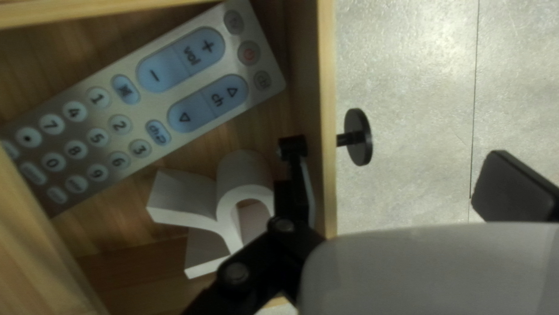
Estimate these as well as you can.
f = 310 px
[request] Check: the remote control seen at (157, 88) nearer than 25 centimeters to camera?
Options: No | Yes
[reply] Yes
[request] distance the remote control seen at (157, 88) and the open drawer seen at (327, 99)
Options: 14 centimeters | 9 centimeters | 22 centimeters
[reply] 9 centimeters
[request] Tell me whether the open drawer seen at (327, 99) is closer to the camera than point (56, 82).
Options: Yes | No
[reply] Yes
[request] Who's closer to the camera, point (308, 164) or point (520, 137)?
Options: point (520, 137) | point (308, 164)
[reply] point (308, 164)
[request] Give me the depth of point (527, 159).
Options: 34 centimeters | 20 centimeters
[reply] 34 centimeters
[request] From the camera, how far is point (136, 153)?
Options: 18 centimeters | 31 centimeters
[reply] 18 centimeters
[request] what is distance between point (527, 159) and point (322, 120)
Options: 73 centimeters | 33 centimeters | 15 centimeters
[reply] 33 centimeters
[request] What's the z-distance of point (322, 120) from the camera?
Options: 7 centimeters | 4 centimeters | 12 centimeters
[reply] 12 centimeters
